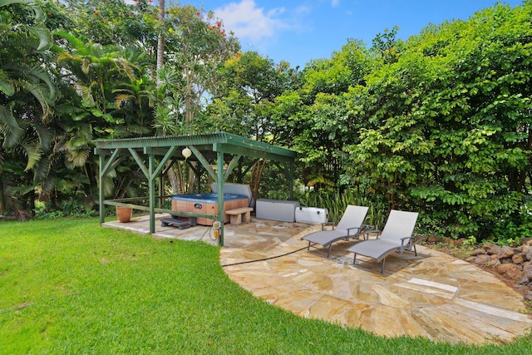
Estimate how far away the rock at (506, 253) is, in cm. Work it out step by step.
Endpoints: (498, 253), (514, 252)
Actual size ≈ 30.8 cm
Size in pixels = √((514 - 498)² + (253 - 252)²) = 16 px
Focal length ≈ 250 px
Distance from the camera = focal length × actual size / size in pixels = 250 × 30.8 / 16 = 481.2 cm
